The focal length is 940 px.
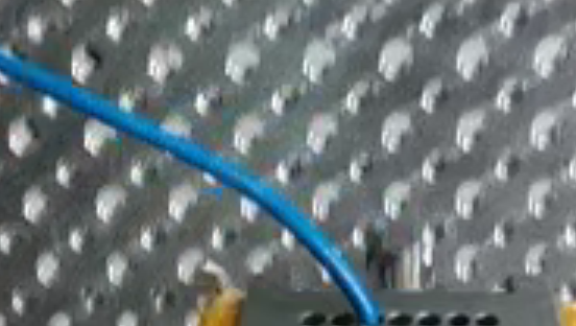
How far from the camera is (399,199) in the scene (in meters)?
0.255

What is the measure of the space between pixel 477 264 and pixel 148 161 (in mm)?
96

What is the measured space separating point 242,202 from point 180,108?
0.030 metres

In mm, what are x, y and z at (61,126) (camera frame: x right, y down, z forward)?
(-58, -9, 252)

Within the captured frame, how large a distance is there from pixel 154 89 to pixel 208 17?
2.3 cm

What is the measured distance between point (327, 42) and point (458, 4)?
3.4 cm

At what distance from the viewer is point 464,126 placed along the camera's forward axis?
245mm

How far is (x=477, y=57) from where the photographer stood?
0.237 meters

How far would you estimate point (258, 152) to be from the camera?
253 mm

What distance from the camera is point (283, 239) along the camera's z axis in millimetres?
257

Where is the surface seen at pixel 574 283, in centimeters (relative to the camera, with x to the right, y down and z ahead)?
(8.2, 3.5, 26.3)

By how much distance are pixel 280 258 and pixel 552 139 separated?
8.1 cm

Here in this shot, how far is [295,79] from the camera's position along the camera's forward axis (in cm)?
24.3

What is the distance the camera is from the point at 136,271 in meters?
0.265

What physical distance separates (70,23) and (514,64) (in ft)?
0.364

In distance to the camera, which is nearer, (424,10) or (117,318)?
(424,10)

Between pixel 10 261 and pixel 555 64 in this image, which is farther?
pixel 10 261

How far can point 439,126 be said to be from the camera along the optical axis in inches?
9.70

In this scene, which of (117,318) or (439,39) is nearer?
(439,39)

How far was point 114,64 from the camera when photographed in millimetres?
243

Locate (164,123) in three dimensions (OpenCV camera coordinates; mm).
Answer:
(-31, -10, 247)
